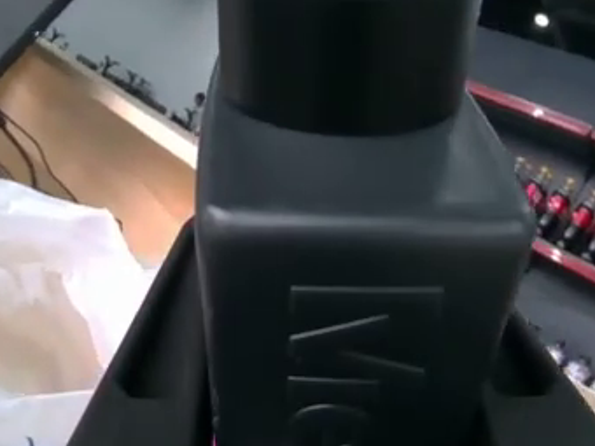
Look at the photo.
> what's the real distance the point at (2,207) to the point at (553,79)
221.8cm
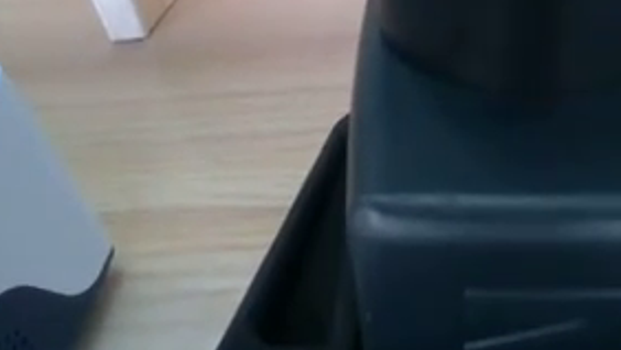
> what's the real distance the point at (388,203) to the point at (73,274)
15.2cm
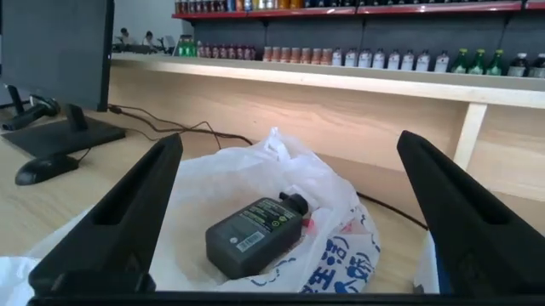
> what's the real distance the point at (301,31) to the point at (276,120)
168.7cm
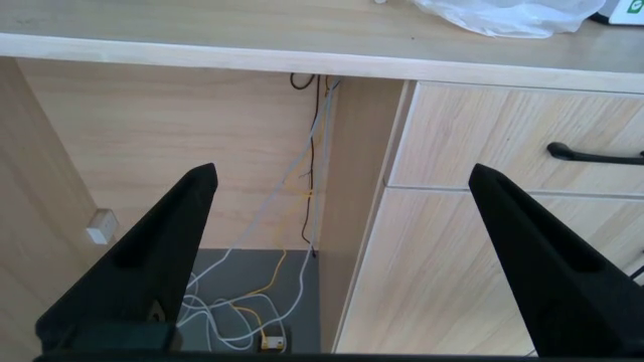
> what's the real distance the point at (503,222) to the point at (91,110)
97.5cm
